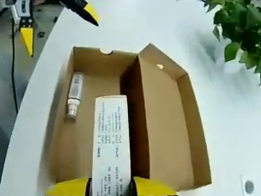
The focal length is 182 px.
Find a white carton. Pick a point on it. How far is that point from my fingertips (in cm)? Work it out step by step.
Where the fingertips would meet: at (126, 173), depth: about 12.8 cm
White carton: at (113, 169), depth: about 11.7 cm
Ahead = object depth - fingertip depth = 11.7 - 12.8 = -1.1 cm
Right of the fingertips: about -1.0 cm
Down from the fingertips: about -0.7 cm
Distance = sqrt(ahead^2 + right^2 + down^2) = sqrt((-1.1)^2 + (-1.0)^2 + (-0.7)^2) = 1.6 cm
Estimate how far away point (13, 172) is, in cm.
29.9
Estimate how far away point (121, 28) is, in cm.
62.7
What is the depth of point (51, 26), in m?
1.83
